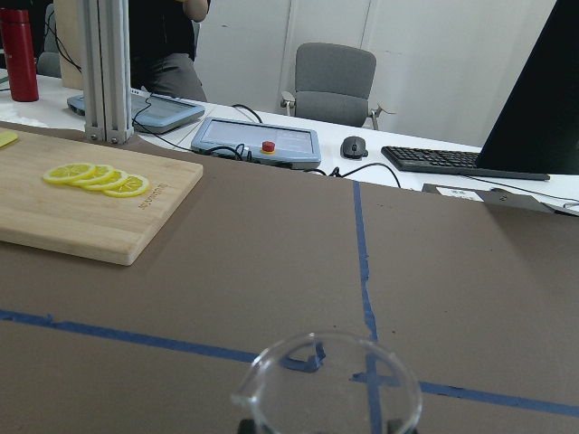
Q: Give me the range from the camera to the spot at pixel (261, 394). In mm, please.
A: 301
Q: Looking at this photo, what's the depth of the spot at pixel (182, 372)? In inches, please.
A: 12.3
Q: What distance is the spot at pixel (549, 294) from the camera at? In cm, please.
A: 47.8
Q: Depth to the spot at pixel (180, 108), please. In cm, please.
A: 112.2
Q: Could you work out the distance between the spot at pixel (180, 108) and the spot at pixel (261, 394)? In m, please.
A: 0.960
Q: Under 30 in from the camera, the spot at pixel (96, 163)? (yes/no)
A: Yes.
